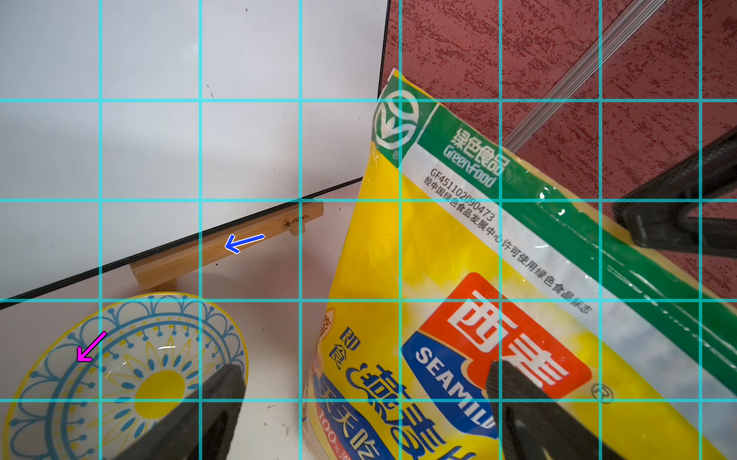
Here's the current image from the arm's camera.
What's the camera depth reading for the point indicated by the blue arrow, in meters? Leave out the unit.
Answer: 0.250
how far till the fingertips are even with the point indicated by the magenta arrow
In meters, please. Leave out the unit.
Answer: 0.056
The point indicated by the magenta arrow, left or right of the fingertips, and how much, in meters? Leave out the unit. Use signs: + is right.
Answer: -0.195
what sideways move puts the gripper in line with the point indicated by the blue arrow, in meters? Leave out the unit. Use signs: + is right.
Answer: -0.134
